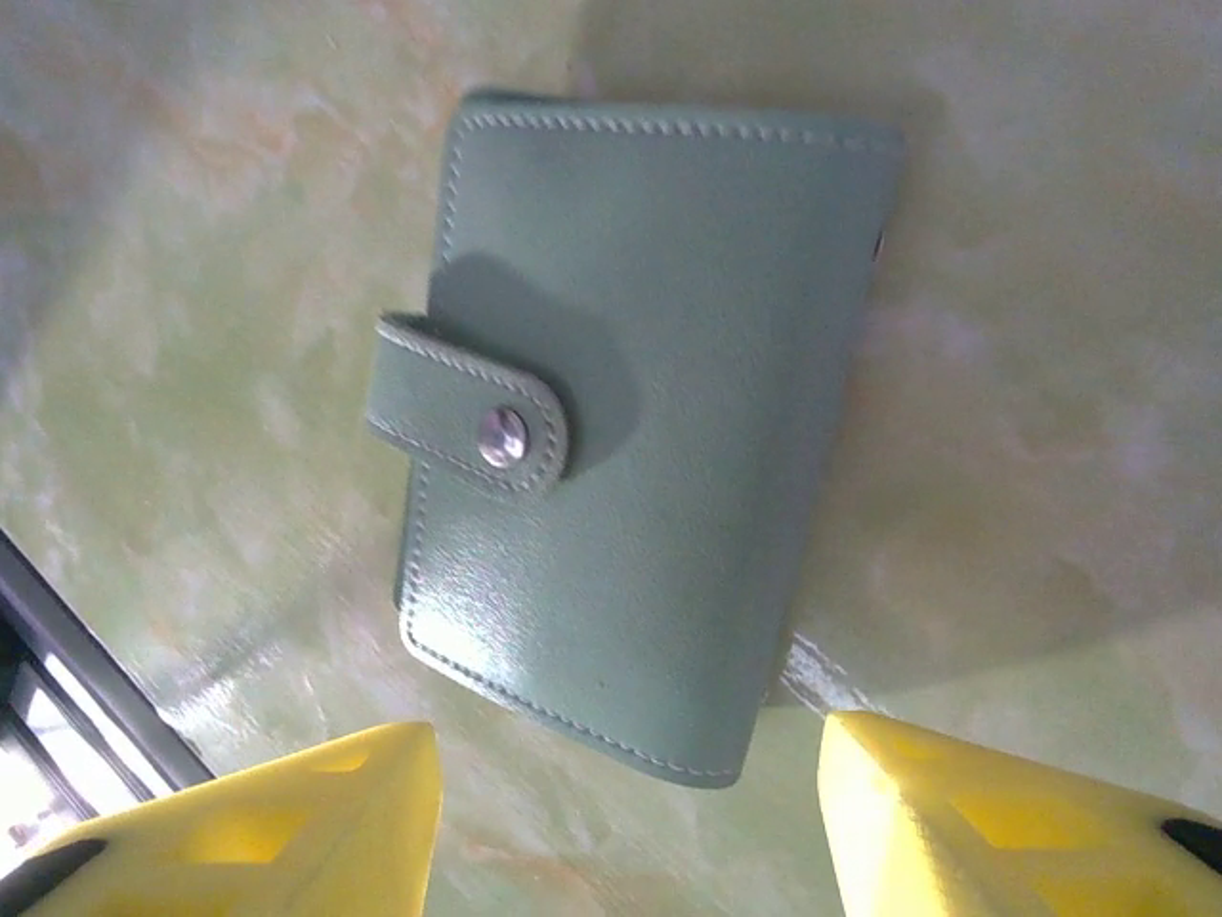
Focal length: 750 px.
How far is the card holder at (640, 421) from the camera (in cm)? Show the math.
Physical span ≈ 10.5 cm
Edges: (522, 711), (674, 107)
Span in the image = sqrt((674 - 522)^2 + (711 - 107)^2) = 623 px
Depth = focal length * physical span / span in the image = 750 * 10.5 / 623 = 12.6 cm
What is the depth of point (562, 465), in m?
0.121
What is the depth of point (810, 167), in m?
0.103
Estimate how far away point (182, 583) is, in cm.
20.0
